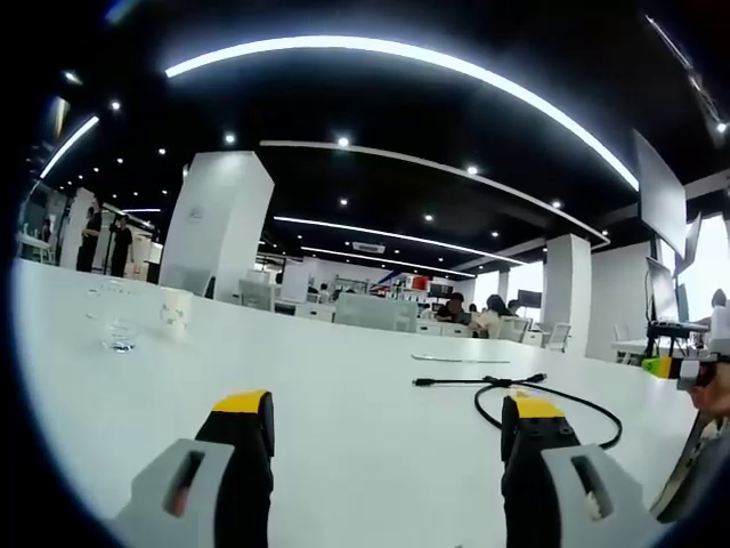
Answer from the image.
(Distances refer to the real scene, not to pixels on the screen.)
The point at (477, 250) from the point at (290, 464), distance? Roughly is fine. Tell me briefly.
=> roughly 6.0m
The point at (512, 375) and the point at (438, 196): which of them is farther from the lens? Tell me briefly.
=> The point at (438, 196), I'd say.
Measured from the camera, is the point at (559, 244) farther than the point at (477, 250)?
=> No.
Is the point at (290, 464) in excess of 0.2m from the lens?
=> No.
